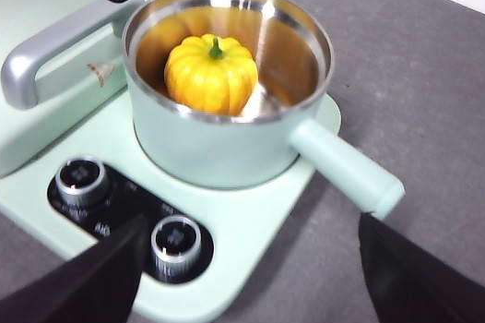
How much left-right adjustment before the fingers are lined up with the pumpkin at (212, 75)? Should be 3.2cm to the left.
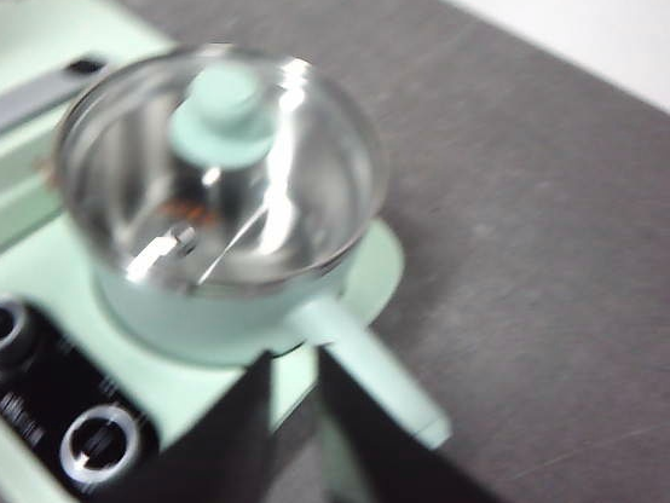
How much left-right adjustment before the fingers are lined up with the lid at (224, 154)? Should be 3.1cm to the left.
